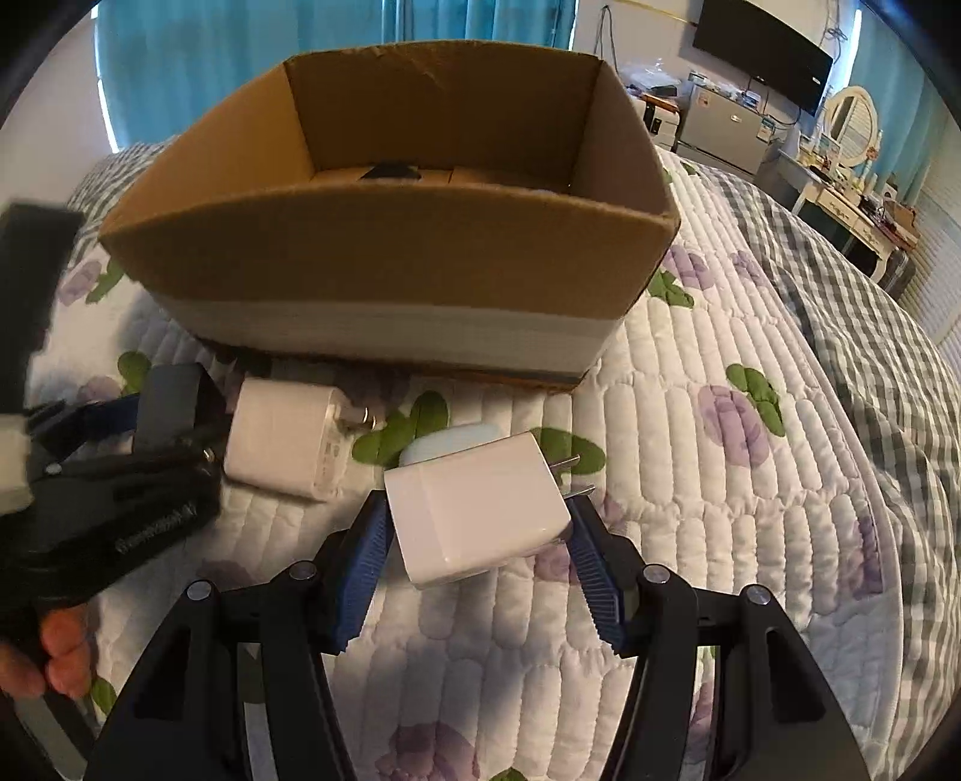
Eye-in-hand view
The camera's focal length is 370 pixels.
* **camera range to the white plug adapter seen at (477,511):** 105mm
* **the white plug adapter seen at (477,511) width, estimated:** 50mm
